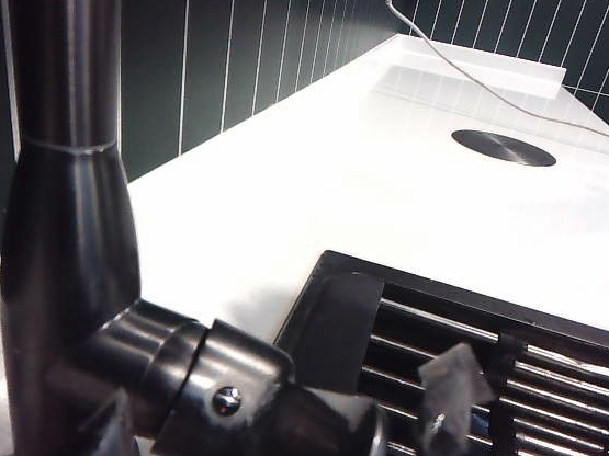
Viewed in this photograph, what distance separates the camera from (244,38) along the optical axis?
0.441 m

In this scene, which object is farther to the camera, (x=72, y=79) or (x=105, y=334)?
(x=105, y=334)

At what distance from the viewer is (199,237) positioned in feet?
1.275

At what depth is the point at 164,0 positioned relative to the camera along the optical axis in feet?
1.002

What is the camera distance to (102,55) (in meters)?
0.127

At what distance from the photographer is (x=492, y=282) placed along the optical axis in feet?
1.343

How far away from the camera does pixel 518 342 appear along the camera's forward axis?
1.142ft

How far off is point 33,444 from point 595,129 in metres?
1.198

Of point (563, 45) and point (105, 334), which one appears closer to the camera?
point (105, 334)

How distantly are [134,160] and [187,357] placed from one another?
0.208 metres

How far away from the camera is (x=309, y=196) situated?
19.73 inches

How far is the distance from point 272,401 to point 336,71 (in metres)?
0.795

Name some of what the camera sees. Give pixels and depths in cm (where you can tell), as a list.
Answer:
- slanted lever [230,400]: 14.3 cm
- thin cable [482,82]
- round metal disc [504,147]: 81.7 cm

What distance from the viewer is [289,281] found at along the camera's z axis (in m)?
0.356

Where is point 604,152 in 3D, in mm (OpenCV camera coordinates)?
(546, -137, 899)

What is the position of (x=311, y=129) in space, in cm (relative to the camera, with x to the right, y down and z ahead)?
(1.0, -14.1, 71.4)

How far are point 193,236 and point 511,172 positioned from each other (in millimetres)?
495

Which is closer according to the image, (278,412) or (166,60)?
(278,412)
